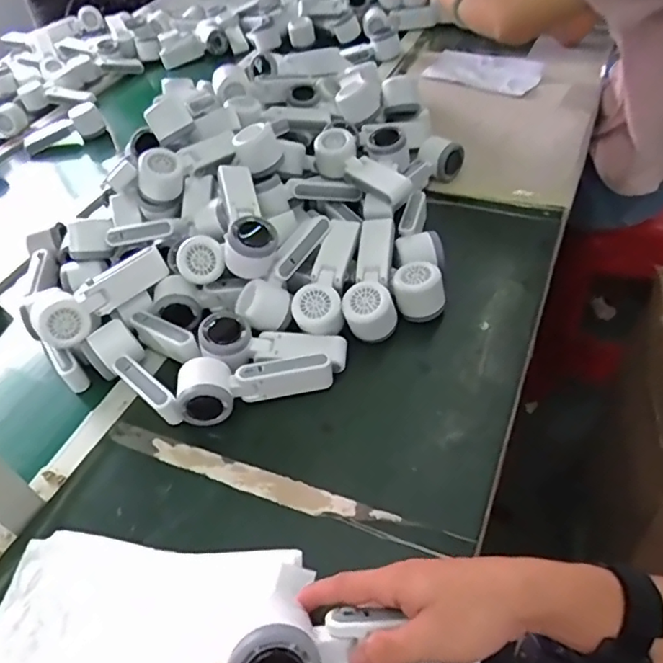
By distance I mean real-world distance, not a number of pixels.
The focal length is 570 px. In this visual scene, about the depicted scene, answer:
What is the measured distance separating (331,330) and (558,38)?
2.770 feet

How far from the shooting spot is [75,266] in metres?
0.777

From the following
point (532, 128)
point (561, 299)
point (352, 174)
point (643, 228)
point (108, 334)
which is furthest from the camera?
point (561, 299)

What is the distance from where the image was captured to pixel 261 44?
135.0 cm

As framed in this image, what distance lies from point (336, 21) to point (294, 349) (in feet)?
3.272

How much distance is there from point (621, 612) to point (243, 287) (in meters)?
0.499

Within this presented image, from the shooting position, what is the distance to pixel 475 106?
1020 mm

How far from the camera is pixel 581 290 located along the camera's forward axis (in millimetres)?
1267

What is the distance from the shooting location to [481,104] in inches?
39.87

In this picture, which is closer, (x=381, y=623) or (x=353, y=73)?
(x=381, y=623)

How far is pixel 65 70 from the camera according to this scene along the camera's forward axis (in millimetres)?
1343

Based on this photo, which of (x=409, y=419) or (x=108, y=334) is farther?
(x=108, y=334)

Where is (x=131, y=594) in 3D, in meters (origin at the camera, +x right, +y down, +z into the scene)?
(-0.162, 0.214, 0.462)

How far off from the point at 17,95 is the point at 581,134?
120.5cm

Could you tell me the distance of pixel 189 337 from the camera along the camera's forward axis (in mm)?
661

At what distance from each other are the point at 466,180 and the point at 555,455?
2.665 ft

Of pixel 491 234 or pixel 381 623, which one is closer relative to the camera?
pixel 381 623

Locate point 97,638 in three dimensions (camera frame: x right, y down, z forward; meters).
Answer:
(-0.180, 0.236, 0.439)

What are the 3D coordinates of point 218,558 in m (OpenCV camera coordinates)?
(-0.097, 0.194, 0.488)

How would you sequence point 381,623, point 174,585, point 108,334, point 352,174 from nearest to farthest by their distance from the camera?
point 381,623, point 174,585, point 108,334, point 352,174

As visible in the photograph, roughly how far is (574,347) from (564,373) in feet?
0.310

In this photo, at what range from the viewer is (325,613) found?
38.2 centimetres

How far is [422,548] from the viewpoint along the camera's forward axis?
508 millimetres
